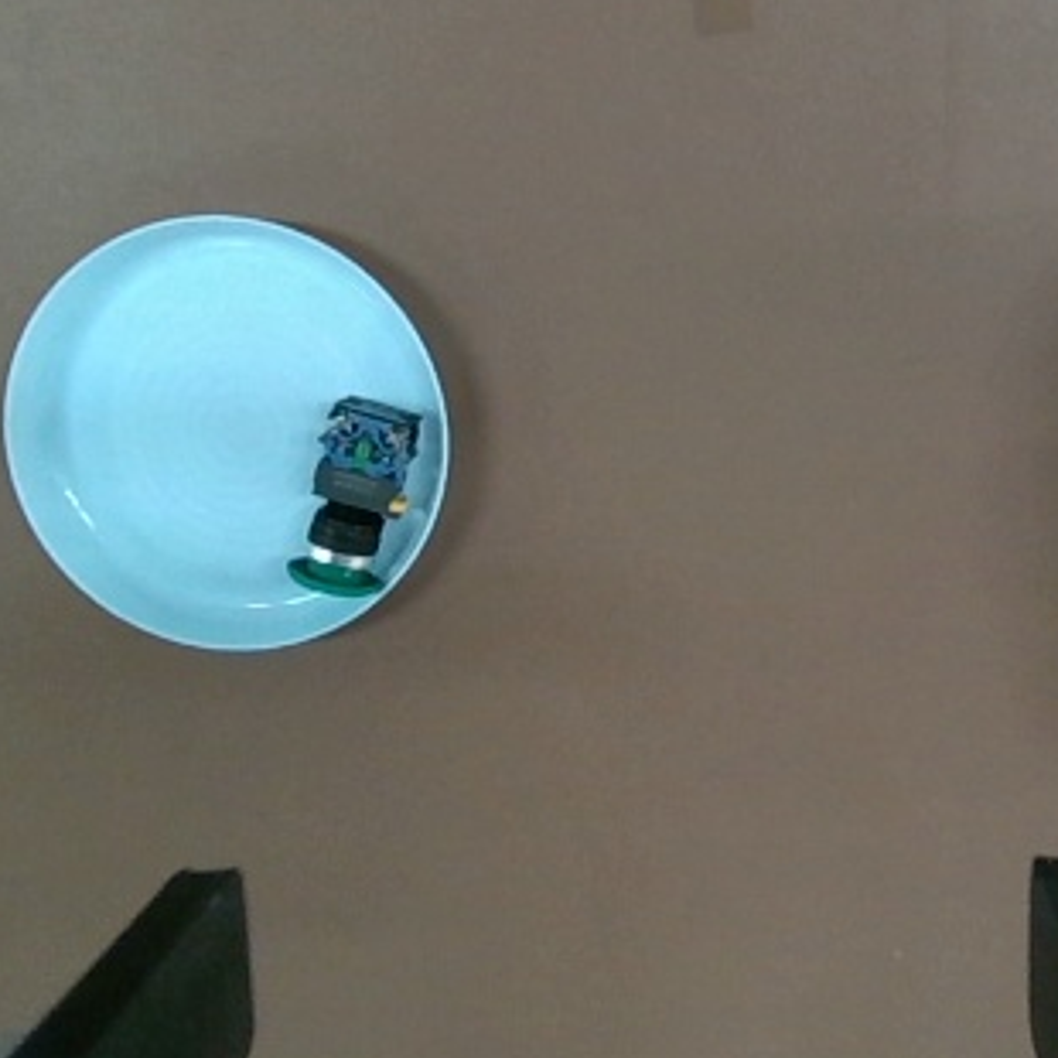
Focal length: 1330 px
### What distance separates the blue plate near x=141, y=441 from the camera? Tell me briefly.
Looking through the camera, the blue plate near x=141, y=441 is about 568 mm away.

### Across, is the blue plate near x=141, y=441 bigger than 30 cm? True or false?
False

